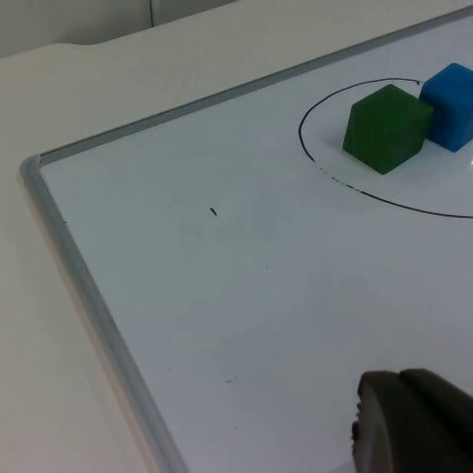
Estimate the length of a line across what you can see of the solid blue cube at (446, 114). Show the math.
Actual size ≈ 7.0 cm
Edges: (446, 68), (446, 147)
Size in pixels = 147 - 68 = 79 px
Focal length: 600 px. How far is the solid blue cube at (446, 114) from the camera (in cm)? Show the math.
Distance from the camera = focal length · actual size / size in pixels = 600 · 7.0 / 79 = 53.2 cm
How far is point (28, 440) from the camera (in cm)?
40.2
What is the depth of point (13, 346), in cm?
45.1
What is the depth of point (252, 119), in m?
0.61
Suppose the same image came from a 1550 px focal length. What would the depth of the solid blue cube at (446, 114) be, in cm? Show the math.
Distance from the camera = focal length · actual size / size in pixels = 1550 · 7.0 / 79 = 137.3 cm
